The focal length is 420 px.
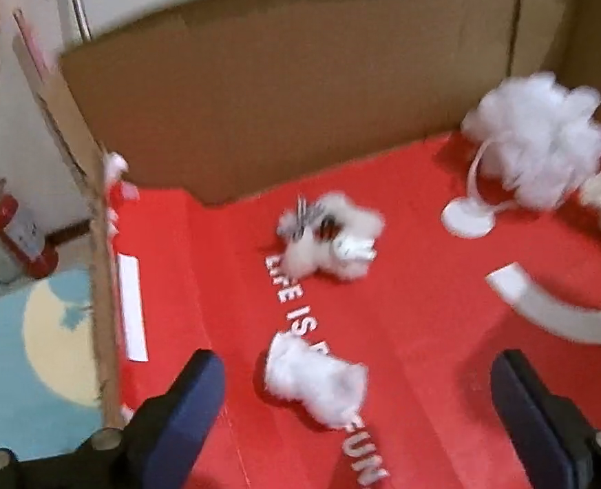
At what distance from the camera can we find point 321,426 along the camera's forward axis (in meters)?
0.18

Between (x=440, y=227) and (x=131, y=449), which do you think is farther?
(x=440, y=227)

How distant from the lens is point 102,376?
0.14 metres

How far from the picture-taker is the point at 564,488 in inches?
2.21

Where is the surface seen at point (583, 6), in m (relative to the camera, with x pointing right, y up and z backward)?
(0.208, 0.184, -0.229)

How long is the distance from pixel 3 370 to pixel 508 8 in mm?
417

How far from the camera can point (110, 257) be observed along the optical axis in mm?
184

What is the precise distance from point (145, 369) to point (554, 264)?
228mm

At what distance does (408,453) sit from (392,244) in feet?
0.39

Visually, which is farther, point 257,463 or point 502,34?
point 502,34

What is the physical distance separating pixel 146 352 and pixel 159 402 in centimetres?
10.3

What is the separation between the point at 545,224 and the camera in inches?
9.33

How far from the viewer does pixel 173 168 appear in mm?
247

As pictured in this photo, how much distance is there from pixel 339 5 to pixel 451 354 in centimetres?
19.3

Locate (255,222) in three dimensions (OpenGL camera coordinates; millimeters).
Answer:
(-29, 14, -268)

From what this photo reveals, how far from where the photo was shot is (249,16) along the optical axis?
0.19m

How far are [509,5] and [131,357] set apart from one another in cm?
30.4

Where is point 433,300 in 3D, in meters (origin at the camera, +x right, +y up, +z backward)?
(0.070, -0.030, -0.215)

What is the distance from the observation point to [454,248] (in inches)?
9.23

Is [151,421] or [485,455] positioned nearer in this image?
[151,421]

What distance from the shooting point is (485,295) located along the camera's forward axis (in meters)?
0.21

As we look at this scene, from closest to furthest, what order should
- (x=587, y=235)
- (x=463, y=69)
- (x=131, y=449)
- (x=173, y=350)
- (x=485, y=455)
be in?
(x=131, y=449), (x=485, y=455), (x=173, y=350), (x=587, y=235), (x=463, y=69)

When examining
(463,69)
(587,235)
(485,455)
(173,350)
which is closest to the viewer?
(485,455)
